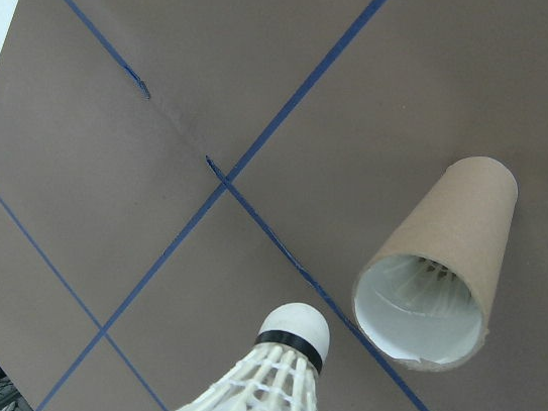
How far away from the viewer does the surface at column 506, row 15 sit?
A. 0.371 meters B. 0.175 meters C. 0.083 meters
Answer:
A
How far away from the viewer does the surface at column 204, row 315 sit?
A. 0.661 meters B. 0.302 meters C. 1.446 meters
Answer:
A
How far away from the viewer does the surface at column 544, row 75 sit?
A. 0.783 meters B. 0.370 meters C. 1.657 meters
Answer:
B
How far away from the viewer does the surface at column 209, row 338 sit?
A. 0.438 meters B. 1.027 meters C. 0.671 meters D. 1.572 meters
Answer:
C
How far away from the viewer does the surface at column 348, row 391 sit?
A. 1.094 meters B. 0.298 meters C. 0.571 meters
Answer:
C
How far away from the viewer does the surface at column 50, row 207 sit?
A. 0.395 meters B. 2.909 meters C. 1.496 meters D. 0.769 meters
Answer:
D
